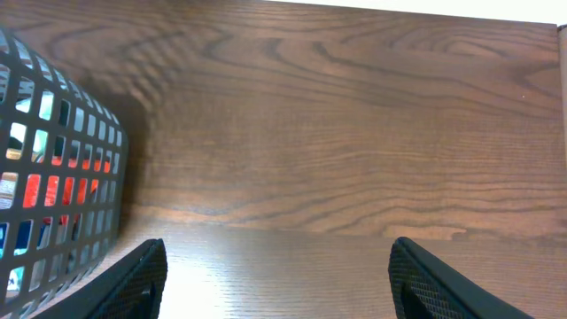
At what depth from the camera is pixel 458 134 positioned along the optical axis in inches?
17.16

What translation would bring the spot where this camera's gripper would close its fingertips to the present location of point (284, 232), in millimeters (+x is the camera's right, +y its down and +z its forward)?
(6, 71, 316)

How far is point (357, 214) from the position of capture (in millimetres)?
416

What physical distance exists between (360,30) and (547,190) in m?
0.372

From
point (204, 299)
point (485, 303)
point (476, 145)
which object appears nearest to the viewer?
point (485, 303)

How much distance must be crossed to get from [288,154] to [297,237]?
0.119 meters

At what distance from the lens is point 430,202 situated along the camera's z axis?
0.420 m

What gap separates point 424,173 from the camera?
0.426 meters

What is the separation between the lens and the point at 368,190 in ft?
1.382

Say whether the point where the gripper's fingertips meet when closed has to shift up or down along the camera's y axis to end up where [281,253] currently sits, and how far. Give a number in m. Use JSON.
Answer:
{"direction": "down", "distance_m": 0.100}

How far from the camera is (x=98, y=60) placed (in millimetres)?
442

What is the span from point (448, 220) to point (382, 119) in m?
0.176

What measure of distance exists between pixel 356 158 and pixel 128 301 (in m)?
0.384

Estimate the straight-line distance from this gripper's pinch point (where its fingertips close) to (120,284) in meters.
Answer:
0.046

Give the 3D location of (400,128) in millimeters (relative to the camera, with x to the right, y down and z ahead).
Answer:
(182, -44, 435)

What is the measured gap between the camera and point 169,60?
445mm

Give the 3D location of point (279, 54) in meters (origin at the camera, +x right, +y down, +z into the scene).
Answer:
(-0.002, -0.162, 0.449)

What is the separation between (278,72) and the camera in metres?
0.445

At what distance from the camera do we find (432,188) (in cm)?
42.3

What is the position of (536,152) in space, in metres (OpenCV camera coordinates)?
(0.390, -0.008, 0.434)

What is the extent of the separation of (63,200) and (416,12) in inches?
21.34

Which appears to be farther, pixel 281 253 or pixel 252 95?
pixel 252 95

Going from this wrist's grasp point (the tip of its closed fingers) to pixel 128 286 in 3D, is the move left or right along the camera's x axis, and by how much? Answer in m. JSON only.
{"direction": "left", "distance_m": 0.041}

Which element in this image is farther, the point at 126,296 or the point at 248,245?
the point at 248,245

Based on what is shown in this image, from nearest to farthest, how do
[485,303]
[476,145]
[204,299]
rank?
1. [485,303]
2. [204,299]
3. [476,145]

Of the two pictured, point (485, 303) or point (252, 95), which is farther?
point (252, 95)

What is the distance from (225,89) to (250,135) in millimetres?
81
